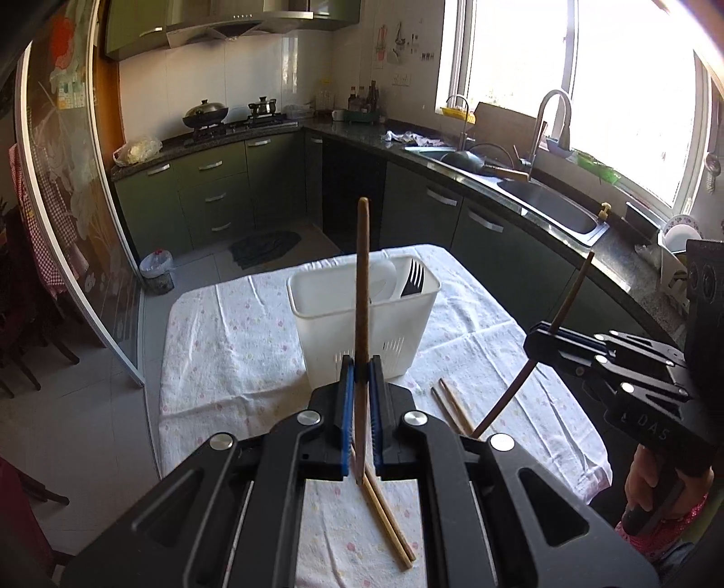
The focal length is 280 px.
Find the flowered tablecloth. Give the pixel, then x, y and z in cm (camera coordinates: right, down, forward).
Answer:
(226, 316), at (-22.3, 3.3, 43.1)

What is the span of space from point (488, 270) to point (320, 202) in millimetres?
1257

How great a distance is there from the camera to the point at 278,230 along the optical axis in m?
1.990

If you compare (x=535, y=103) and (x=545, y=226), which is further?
(x=535, y=103)

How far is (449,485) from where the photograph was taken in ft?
0.176

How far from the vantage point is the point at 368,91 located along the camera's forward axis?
1572 millimetres

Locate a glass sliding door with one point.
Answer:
(68, 225)

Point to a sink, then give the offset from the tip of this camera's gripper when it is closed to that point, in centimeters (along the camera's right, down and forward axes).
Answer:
(543, 204), offset (72.5, -40.0, 75.4)

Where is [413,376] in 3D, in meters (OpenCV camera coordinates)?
(0.074, 0.111, 0.370)

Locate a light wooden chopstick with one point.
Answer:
[362, 280]

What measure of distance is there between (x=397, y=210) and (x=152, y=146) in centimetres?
153.9

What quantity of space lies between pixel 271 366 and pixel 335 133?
4.345 feet

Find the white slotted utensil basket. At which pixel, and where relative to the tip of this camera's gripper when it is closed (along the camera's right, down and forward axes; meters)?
(325, 330), offset (-0.030, -0.005, 0.116)

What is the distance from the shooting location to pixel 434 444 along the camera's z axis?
6.8 cm

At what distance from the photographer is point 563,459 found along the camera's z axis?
25.9cm

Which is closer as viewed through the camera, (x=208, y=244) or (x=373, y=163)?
(x=373, y=163)

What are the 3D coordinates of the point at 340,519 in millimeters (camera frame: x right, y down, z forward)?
(-21, 236, 226)

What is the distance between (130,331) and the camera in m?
1.057

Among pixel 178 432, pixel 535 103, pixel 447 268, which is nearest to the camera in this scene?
pixel 178 432

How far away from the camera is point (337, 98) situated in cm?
187.1

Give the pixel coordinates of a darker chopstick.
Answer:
[565,307]

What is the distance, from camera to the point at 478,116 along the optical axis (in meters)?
1.097

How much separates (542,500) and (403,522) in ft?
0.859
